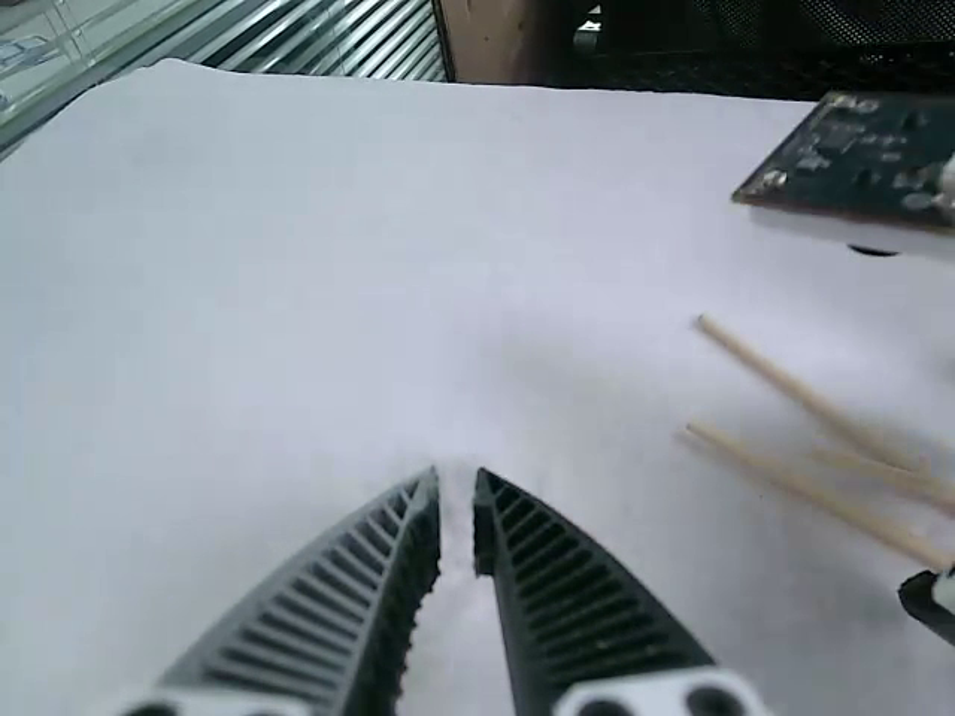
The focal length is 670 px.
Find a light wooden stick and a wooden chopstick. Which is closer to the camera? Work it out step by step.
Light wooden stick: pixel (816, 403), depth ≈ 24.5 cm
Wooden chopstick: pixel (919, 485), depth ≈ 21.9 cm
Depths: 21.9 < 24.5
Closer: wooden chopstick
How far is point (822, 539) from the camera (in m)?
0.209
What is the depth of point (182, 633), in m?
0.209
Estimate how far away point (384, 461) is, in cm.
24.6
